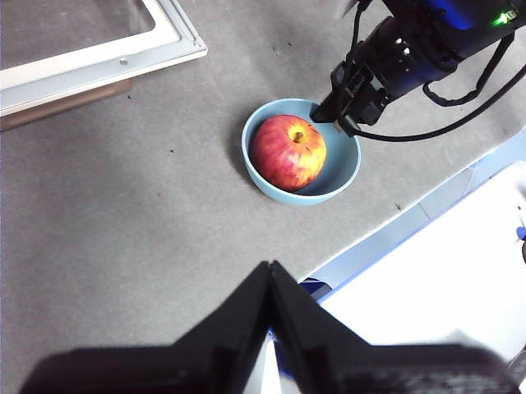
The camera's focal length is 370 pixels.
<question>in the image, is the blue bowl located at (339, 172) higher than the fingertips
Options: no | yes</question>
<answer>yes</answer>
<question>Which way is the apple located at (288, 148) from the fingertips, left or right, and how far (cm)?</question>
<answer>1.8 centimetres to the right</answer>
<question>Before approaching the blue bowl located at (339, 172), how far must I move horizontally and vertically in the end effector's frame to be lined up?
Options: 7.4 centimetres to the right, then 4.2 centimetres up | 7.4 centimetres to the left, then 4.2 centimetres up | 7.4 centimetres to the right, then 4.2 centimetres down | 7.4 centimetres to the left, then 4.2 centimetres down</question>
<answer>7.4 centimetres to the right, then 4.2 centimetres down</answer>
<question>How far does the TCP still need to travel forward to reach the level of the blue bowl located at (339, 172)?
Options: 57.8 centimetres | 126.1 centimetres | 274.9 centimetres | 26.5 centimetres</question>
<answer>26.5 centimetres</answer>
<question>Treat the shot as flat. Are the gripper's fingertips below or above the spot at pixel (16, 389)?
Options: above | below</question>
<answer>above</answer>
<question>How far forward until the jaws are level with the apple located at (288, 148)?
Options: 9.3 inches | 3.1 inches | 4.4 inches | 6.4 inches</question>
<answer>9.3 inches</answer>
